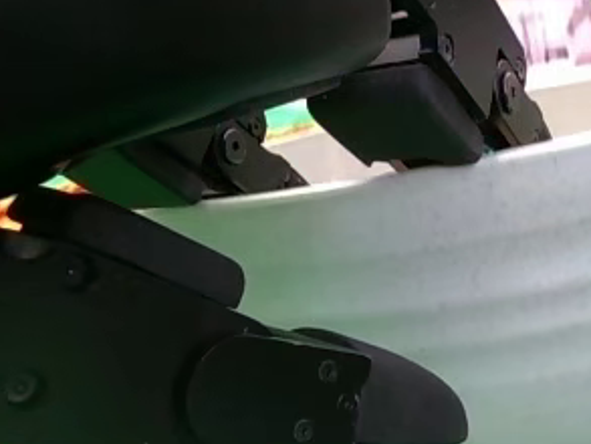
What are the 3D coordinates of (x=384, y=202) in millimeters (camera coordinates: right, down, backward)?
(16, -3, -145)

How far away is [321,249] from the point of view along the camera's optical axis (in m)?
0.154

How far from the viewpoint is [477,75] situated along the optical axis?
0.461 feet

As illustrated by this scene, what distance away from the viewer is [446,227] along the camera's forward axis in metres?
0.144

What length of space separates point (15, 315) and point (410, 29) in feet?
0.252

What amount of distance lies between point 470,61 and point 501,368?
6.1 centimetres

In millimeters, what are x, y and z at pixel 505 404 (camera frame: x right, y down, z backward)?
(44, 38, -160)

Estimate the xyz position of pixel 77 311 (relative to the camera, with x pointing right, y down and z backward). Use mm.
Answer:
(-26, 11, -102)

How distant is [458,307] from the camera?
0.495 ft

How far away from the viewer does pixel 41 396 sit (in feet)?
0.325

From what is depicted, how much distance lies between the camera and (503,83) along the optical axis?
149 mm

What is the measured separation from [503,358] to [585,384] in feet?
0.065

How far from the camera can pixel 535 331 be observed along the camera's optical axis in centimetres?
15.1

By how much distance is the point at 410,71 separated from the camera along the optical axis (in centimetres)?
13.1

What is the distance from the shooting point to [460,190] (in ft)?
0.462

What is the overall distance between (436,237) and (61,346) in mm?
72
